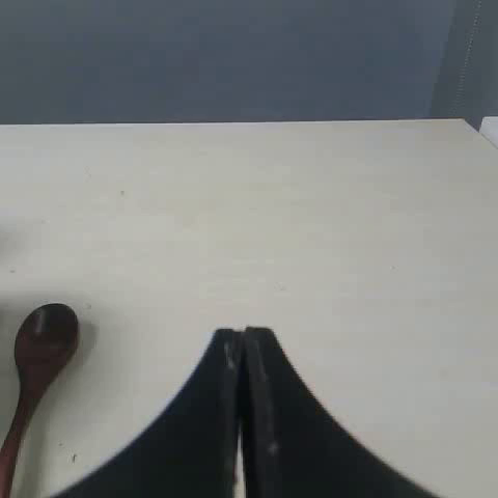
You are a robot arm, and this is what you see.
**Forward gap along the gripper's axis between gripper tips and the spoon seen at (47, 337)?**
0.188 meters.

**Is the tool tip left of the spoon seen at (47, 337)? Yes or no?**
No.

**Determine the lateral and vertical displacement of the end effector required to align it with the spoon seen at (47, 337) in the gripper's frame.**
Left: 0.127 meters, then down: 0.111 meters.

